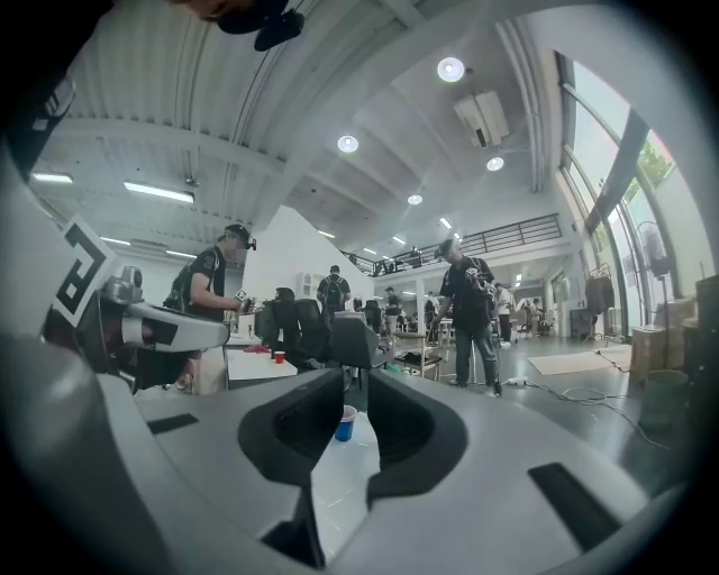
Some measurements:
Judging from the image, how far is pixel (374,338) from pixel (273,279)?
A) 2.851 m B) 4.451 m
A
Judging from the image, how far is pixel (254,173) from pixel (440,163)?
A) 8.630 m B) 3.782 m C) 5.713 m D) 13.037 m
C
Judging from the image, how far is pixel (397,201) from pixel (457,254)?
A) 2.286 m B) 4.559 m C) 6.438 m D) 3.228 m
C
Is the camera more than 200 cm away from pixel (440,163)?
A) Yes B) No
A
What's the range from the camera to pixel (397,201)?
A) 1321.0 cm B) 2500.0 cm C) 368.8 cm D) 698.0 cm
D
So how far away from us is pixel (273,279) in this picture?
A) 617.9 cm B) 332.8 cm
B
